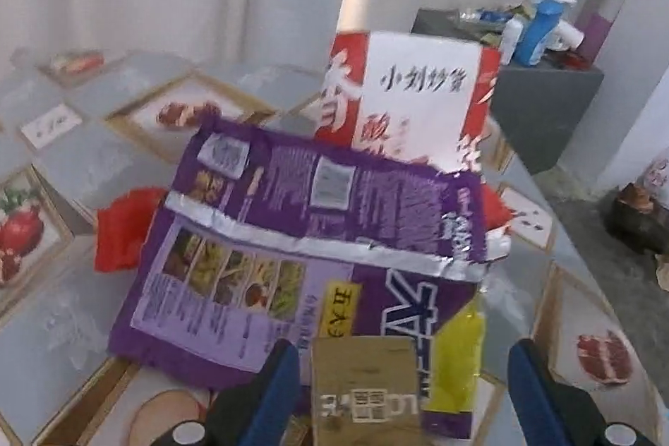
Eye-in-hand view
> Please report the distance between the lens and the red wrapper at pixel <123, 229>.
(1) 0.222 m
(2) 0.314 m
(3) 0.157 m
1
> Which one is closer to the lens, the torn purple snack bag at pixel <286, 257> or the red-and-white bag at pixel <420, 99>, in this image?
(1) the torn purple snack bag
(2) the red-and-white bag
1
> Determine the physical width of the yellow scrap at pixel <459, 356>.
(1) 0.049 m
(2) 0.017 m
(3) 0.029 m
3
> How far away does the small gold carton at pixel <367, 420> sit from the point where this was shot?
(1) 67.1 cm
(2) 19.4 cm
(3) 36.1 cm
2
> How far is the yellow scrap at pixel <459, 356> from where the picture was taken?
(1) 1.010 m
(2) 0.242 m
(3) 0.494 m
2
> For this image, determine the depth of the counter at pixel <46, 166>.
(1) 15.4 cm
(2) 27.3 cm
2
